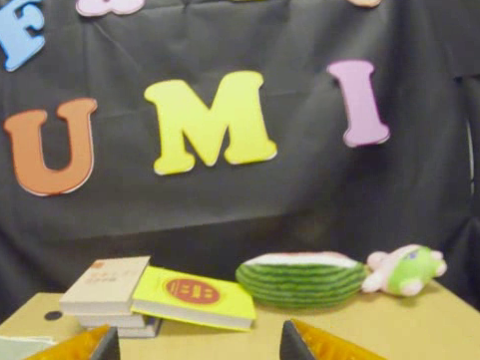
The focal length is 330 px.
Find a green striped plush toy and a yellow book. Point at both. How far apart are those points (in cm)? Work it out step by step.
Green striped plush toy: pixel (294, 280), depth ≈ 65.5 cm
Yellow book: pixel (175, 295), depth ≈ 67.1 cm
Difference across the image ≈ 25.6 cm
Depth difference = 67.1 - 65.5 = 1.6 cm
Total distance = √(difference across the image² + depth difference²) = √(25.6² + 1.6²) = 25.6 cm
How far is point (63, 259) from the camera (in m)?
0.994
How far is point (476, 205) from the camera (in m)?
0.836
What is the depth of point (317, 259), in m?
0.651
